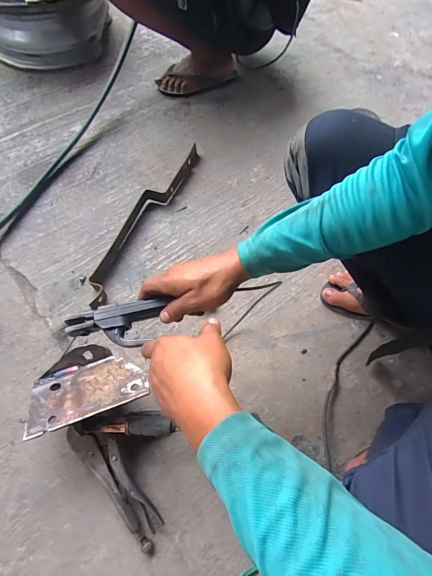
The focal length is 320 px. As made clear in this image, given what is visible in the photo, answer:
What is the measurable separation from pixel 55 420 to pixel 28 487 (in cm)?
14.9

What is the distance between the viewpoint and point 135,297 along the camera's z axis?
66.5cm

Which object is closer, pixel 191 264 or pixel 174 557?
pixel 191 264

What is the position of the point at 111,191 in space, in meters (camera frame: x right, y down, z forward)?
(-0.258, -0.237, 0.774)

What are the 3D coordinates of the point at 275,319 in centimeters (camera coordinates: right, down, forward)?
(12.3, 6.6, 64.9)

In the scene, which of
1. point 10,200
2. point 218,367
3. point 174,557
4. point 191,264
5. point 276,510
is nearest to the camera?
point 276,510

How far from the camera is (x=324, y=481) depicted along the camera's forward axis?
221 mm

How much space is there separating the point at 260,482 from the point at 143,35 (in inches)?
50.64

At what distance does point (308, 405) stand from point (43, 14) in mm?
1201

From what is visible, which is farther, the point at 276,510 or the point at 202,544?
the point at 202,544

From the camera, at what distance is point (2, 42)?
889mm

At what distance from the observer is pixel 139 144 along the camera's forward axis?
2.791ft

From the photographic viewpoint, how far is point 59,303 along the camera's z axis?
2.116 feet

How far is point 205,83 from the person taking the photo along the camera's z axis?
944 mm

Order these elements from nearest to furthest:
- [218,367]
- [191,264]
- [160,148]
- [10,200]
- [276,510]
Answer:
1. [276,510]
2. [218,367]
3. [191,264]
4. [10,200]
5. [160,148]

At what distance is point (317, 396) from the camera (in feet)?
1.930

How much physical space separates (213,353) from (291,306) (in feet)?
1.363

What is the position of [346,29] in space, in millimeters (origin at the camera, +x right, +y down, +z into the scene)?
(479, -951, 1160)

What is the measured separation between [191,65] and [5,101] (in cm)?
52.3

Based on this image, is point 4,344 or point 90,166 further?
point 90,166

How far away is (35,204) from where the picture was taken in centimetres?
74.8

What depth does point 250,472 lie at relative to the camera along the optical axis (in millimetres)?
212

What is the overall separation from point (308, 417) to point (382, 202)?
0.402 metres
